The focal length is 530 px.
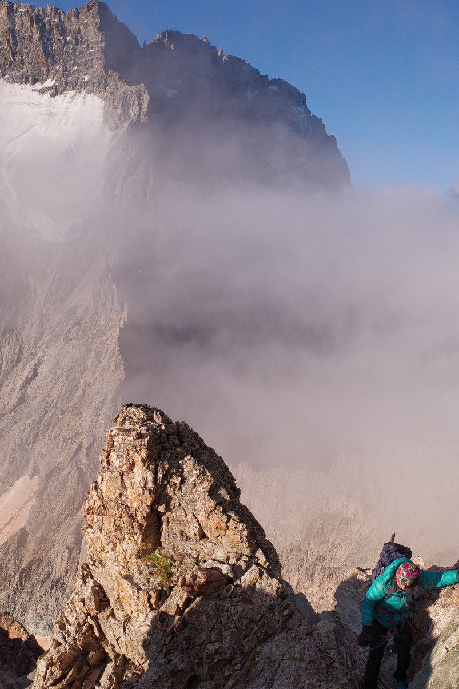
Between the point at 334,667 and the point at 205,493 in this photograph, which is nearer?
the point at 334,667

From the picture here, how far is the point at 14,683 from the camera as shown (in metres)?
13.0

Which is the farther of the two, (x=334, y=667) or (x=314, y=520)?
(x=314, y=520)

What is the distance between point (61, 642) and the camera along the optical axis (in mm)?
12523

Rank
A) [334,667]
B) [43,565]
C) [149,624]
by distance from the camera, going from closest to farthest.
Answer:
[334,667], [149,624], [43,565]

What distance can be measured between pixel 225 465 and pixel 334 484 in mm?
65577

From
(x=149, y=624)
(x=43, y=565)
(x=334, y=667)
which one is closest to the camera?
(x=334, y=667)

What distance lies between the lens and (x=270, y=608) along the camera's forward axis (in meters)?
11.2

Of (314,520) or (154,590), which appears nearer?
(154,590)

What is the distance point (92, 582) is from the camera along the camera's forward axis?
1342cm

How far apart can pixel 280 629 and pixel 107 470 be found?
5.98m

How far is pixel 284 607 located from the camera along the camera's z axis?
441 inches

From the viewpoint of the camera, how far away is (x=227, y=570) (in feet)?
39.2

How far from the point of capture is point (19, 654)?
1996 centimetres

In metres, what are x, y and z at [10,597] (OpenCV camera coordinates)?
(-27.90, 32.69, 65.89)

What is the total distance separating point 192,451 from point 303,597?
5453 millimetres

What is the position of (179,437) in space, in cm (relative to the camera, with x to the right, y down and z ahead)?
(-139, 272, 1488)

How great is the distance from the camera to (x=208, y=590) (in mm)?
11734

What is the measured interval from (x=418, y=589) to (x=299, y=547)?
61.2m

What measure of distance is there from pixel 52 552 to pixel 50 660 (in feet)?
220

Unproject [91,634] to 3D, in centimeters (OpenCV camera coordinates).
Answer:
(-346, 736, 1279)

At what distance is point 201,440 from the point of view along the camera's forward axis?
15.7 m

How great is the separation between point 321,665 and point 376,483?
6906 centimetres
